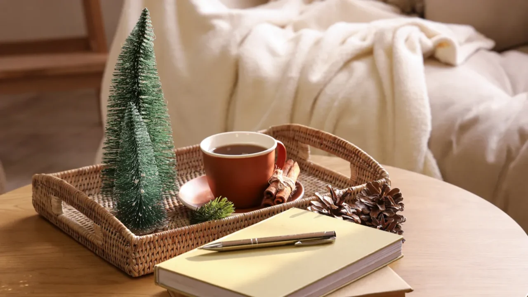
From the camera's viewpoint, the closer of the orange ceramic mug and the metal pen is the metal pen.
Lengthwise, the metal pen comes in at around 13 cm.
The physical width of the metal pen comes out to 1 cm.
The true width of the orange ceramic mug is 9 cm.
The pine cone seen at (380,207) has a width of 5 cm.
